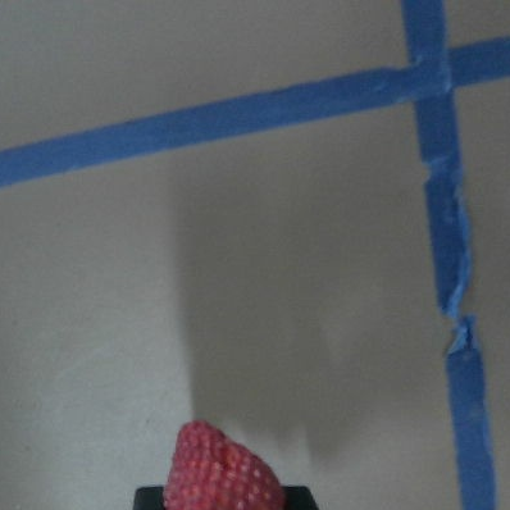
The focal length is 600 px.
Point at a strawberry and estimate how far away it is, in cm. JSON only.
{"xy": [222, 492], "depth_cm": 13.2}
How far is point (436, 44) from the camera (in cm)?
14.8
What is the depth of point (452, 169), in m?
0.153
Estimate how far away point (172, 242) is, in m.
0.168
